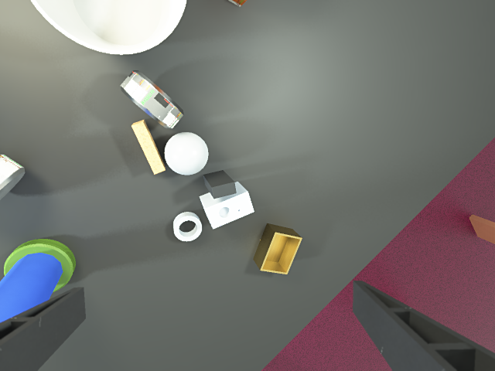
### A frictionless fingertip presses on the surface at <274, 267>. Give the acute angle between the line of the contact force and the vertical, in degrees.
89

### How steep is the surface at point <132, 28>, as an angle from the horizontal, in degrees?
0

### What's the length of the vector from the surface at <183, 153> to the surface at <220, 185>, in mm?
71

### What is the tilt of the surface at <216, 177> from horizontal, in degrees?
90

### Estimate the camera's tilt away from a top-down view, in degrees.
25

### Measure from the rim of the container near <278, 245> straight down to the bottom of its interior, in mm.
38

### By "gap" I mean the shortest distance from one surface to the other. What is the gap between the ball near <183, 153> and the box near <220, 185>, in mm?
20

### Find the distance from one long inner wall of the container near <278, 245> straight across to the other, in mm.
55

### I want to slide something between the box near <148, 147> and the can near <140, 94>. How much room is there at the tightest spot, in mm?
14

